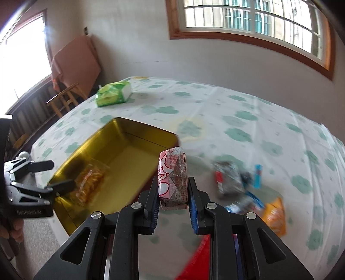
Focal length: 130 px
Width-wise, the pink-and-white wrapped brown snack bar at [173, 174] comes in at 0.023 m.
